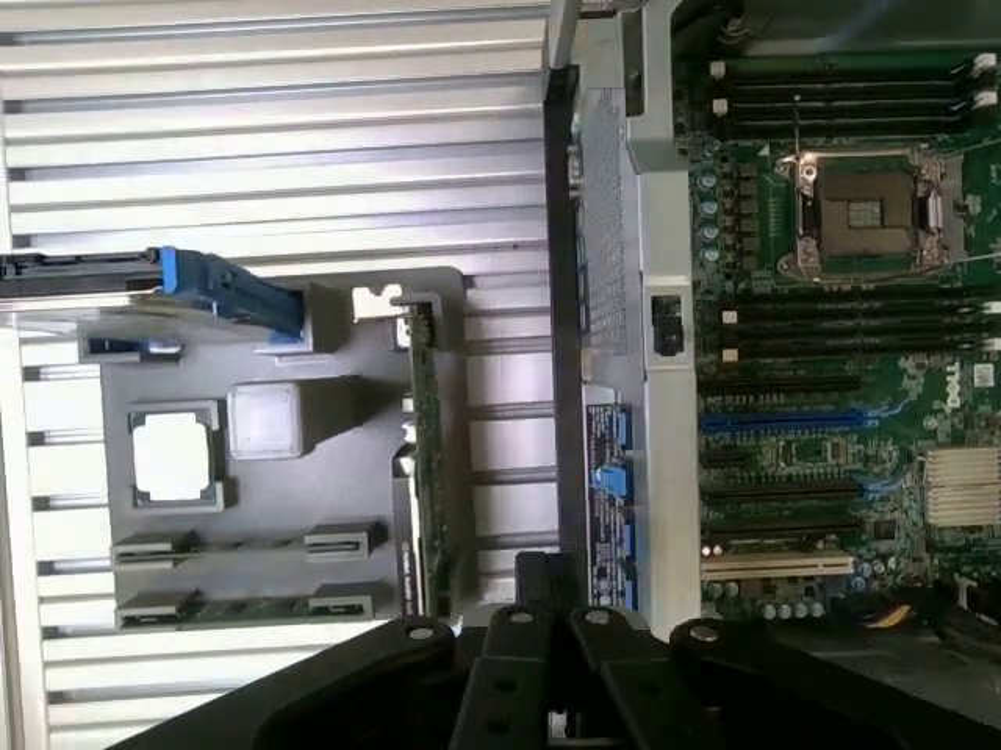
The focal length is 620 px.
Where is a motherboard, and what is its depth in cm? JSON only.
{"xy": [846, 172], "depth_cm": 34.6}
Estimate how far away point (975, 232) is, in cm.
34.9
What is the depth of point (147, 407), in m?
0.353
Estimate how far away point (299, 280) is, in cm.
36.5
